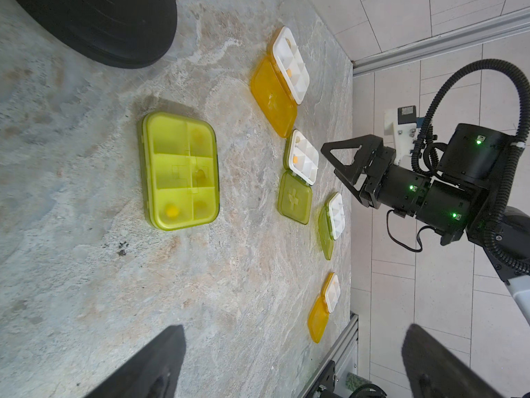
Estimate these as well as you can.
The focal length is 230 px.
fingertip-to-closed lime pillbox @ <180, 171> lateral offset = Left by 0.099 m.
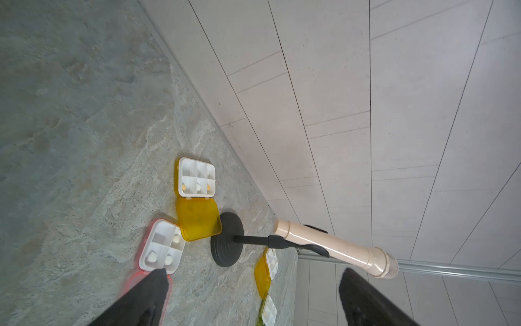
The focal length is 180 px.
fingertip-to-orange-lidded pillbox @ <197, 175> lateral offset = Left by 0.102 m.
